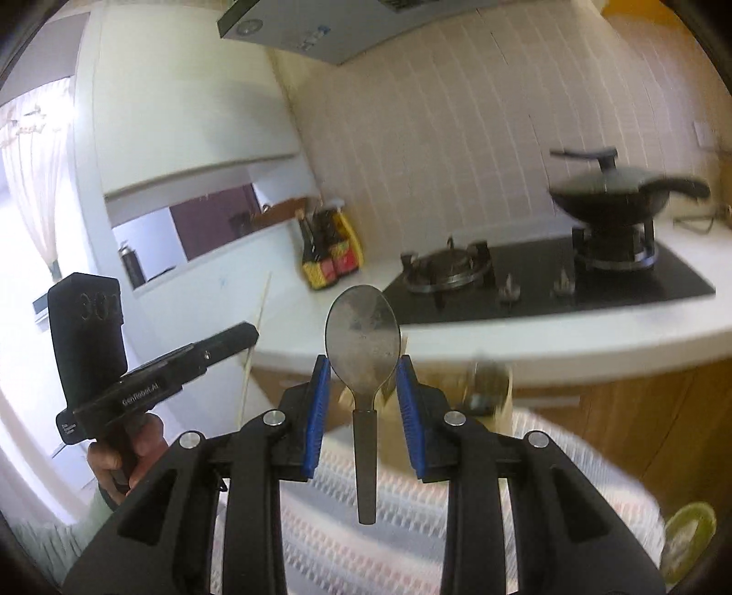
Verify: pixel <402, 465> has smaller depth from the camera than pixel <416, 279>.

yes

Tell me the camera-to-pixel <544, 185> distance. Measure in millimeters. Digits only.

663

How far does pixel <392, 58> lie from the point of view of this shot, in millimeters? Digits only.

675

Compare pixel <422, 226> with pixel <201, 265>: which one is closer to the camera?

pixel <201, 265>

